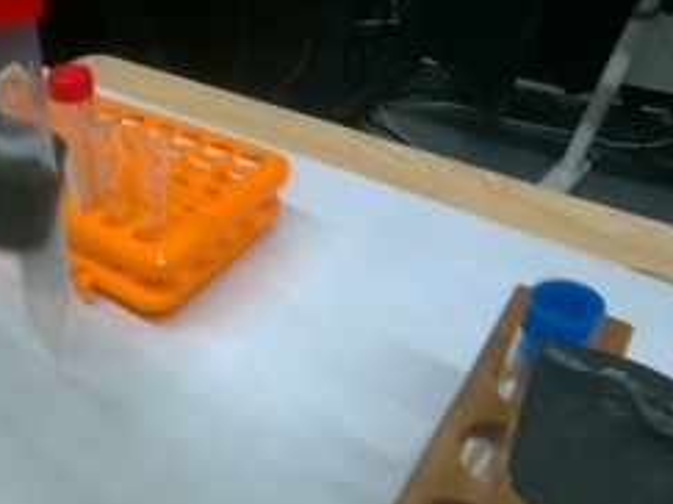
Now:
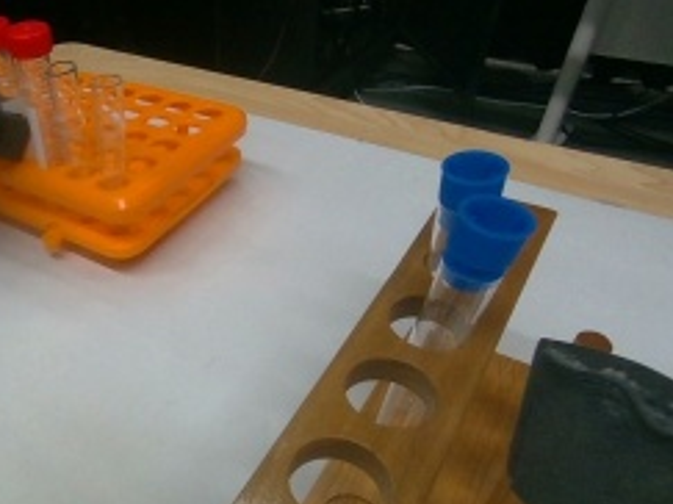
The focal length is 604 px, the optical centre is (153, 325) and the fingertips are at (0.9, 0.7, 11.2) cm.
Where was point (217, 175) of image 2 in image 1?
[255, 223]
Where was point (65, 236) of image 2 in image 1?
[95, 281]
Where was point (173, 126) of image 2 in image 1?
[213, 169]
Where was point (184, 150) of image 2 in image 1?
[226, 200]
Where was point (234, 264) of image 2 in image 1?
[272, 322]
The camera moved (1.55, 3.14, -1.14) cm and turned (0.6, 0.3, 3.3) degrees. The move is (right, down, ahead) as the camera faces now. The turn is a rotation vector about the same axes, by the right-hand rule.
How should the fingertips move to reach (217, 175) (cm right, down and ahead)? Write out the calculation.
Match in image 1: (255, 223)
Lens distortion: small
Without the rotation = (255, 223) rotated by (-0.6, -0.3, -3.3) degrees = (246, 224)
Shift in y = 224 - 175 = 49 px
Pixels from centre = 224 - 325 = -101 px
Depth = (focal length × move down - pixels from centre × move ahead) / shift = (604 × 3.14 - (-101) × (-1.14)) / 49 = (1896.56 - 115.14) / 49 = 1781.42 / 49 = 36.4 cm
Right of the camera = (x - centre x) × depth / focal length = (217 - 153) × 36.4 / 604 = 3.9 cm
Down from the camera = (y - centre y) × depth / focal length = (175 - 325) × 36.4 / 604 = -9.0 cm
Offset = (right, down, depth) - fingertips = (3.9, -9.0, 36.4) - (0.9, 0.7, 11.2) = (3.0, -9.7, 25.2) cm
Between the fingers? no
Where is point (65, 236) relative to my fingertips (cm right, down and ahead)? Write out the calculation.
Match in image 1: (95, 281)
Lens distortion: small
Without the rotation = (95, 281) rotated by (-0.6, -0.3, -3.3) degrees = (90, 291)
Shift in y = 291 - 236 = 55 px
Pixels from centre = 291 - 325 = -34 px
Depth = (focal length × move down - pixels from centre × move ahead) / shift = (604 × 3.14 - (-34) × (-1.14)) / 55 = (1896.56 - 38.76) / 55 = 1857.8 / 55 = 33.8 cm
Right of the camera = (x - centre x) × depth / focal length = (65 - 153) × 33.8 / 604 = -4.9 cm
Down from the camera = (y - centre y) × depth / focal length = (236 - 325) × 33.8 / 604 = -5.0 cm
Offset = (right, down, depth) - fingertips = (-4.9, -5.0, 33.8) - (0.9, 0.7, 11.2) = (-5.8, -5.7, 22.6) cm
Between the fingers? no
